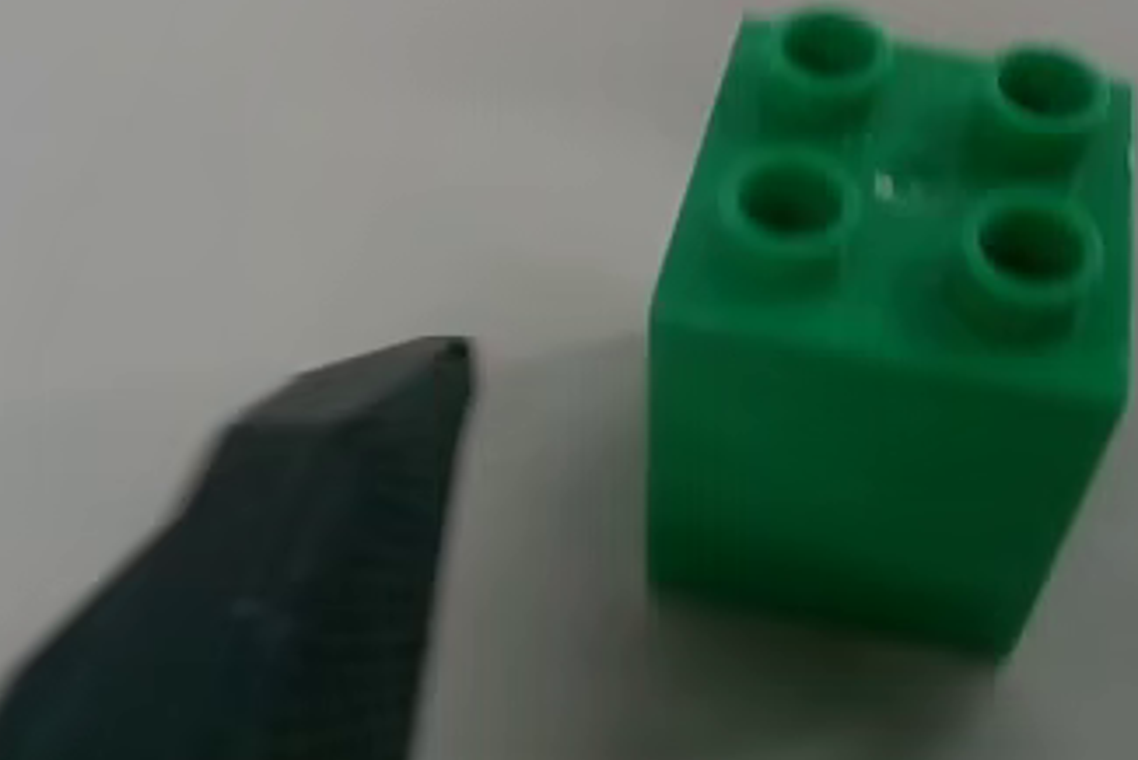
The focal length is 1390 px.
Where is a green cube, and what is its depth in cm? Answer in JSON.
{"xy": [891, 299], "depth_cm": 9.5}
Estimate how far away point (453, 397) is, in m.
0.098
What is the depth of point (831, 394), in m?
0.095
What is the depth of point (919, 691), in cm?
11.4
